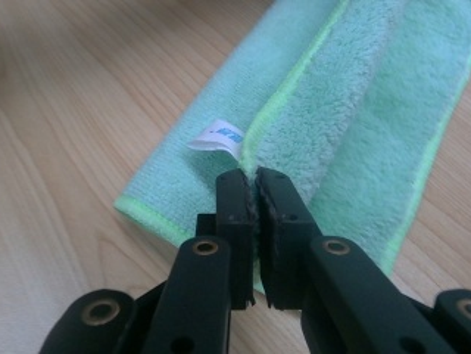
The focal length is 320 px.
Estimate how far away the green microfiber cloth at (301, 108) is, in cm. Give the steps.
Actual size ≈ 12.4 cm
Endpoints: (216, 75), (431, 160)
Apparent size = √((431 - 216)² + (160 - 75)²) = 231 px
Depth = focal length × actual size / apparent size = 320 × 12.4 / 231 = 17.2 cm
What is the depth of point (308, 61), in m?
0.175
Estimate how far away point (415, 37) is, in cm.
19.0
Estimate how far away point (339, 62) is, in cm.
17.1
